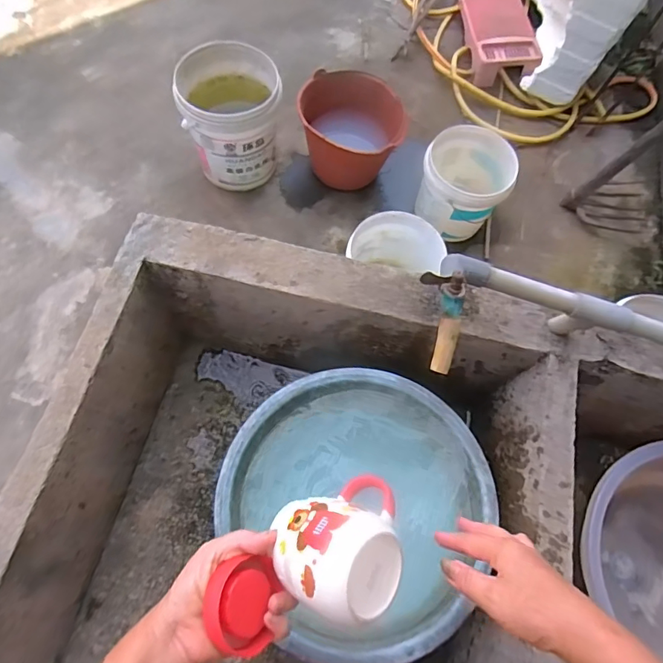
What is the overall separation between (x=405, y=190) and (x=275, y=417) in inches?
48.45

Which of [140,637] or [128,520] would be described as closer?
[140,637]

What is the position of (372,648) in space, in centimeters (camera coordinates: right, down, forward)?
(4.7, 36.4, 55.2)

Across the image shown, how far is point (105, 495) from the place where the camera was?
2.229 feet

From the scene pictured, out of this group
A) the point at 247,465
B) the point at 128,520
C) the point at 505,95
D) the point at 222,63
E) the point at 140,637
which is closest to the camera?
the point at 140,637

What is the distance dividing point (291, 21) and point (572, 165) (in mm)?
1260

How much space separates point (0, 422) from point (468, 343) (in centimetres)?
129.9

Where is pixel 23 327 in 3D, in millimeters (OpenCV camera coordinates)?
(-904, -12, 1402)

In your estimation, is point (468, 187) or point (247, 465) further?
point (468, 187)

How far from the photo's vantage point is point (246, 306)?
71.0 centimetres

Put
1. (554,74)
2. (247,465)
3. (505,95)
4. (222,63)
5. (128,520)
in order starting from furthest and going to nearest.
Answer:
(505,95) → (554,74) → (222,63) → (128,520) → (247,465)

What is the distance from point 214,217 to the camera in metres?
1.576

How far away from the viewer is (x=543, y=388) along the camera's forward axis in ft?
2.106

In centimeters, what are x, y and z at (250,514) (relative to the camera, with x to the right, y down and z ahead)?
(-10.5, 23.8, 62.3)

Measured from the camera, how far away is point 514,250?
1.628 m

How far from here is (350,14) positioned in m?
1.994

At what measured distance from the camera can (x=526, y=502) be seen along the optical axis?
1.958 ft

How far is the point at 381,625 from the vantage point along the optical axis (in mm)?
575

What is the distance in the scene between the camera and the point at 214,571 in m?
0.411

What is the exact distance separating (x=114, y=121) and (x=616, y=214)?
71.48 inches

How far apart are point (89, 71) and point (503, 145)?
59.96 inches

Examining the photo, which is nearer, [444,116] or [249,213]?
[249,213]

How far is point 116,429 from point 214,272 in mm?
264
